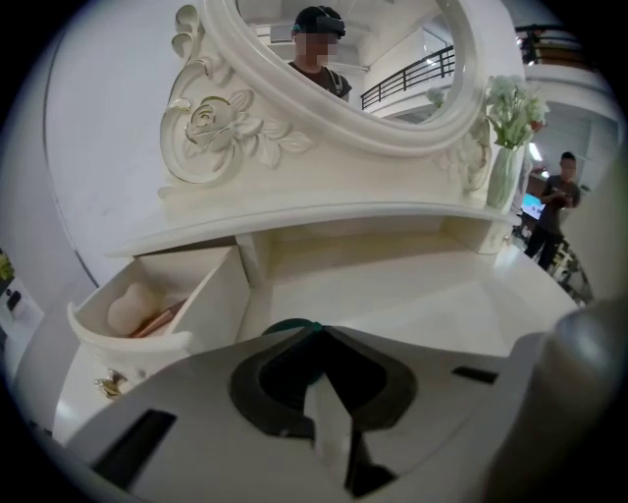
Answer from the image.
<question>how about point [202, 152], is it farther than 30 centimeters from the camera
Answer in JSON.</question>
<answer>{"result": false}</answer>
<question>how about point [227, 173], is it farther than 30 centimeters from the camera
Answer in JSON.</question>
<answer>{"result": false}</answer>
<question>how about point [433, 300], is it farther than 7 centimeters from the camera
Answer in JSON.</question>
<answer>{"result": true}</answer>
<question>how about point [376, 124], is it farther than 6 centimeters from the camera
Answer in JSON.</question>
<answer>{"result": true}</answer>
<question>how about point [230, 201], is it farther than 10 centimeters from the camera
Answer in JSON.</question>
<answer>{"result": true}</answer>
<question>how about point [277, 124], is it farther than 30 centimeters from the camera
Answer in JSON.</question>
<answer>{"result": false}</answer>
